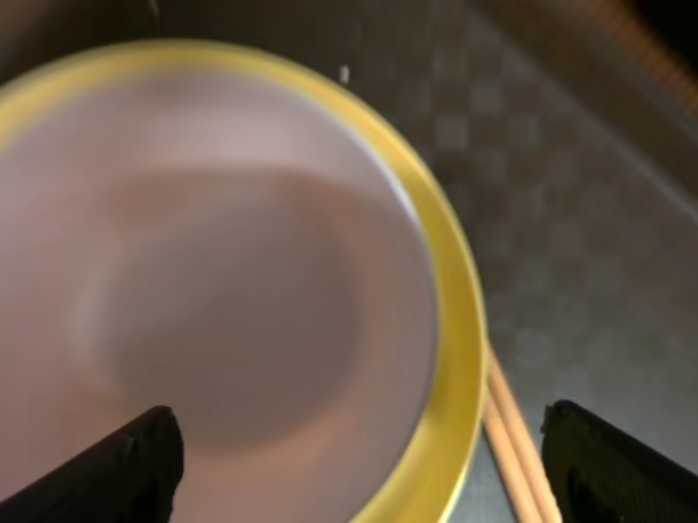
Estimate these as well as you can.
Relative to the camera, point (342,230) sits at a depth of 15.8 cm.
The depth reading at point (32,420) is 14.8 cm.
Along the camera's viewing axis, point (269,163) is 15.7 cm out.
